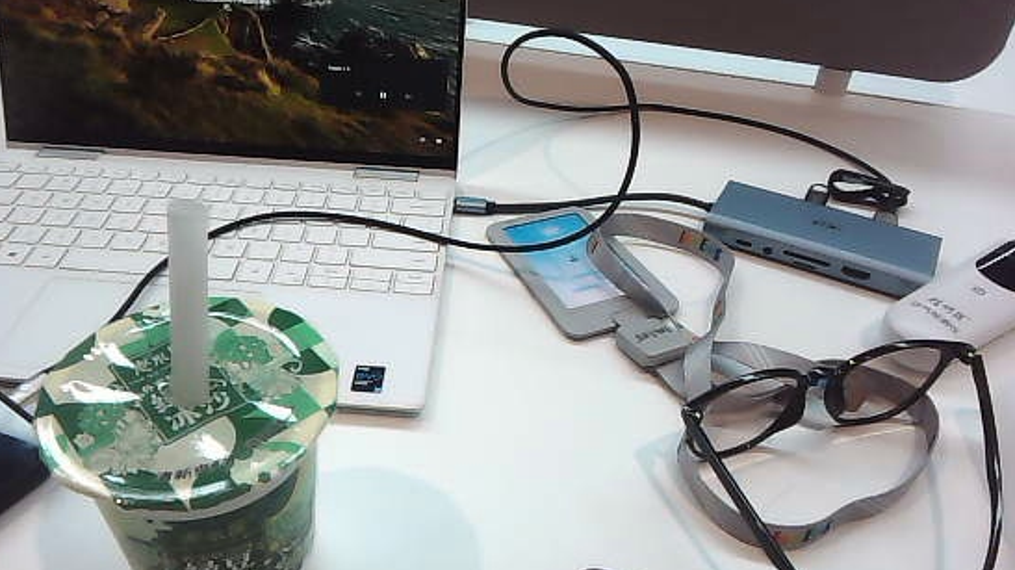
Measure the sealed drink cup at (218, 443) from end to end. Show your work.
Actual span ≈ 10.4 cm
Opposite edges: (117, 316), (307, 556)
Span in the image = sqrt((307 - 117)^2 + (556 - 316)^2) = 306 px
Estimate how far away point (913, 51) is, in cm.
60.2
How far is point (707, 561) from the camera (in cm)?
32.3
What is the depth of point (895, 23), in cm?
59.5
